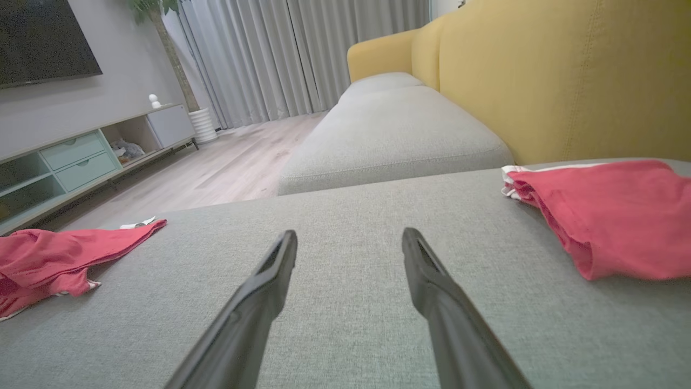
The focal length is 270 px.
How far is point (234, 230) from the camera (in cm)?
35.0
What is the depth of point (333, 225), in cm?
30.7
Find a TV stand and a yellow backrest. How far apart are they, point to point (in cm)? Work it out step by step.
TV stand: at (51, 172), depth ≈ 155.2 cm
Yellow backrest: at (567, 71), depth ≈ 43.8 cm
Gap in the image plane ≈ 219.8 cm
Depth gap = 155.2 − 43.8 = 111.4 cm
Distance = √(gap in the image plane² + depth gap²) = √(219.8² + 111.4²) = 246.4 cm
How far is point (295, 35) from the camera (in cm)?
316.1
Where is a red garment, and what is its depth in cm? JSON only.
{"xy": [615, 206], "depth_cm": 19.2}
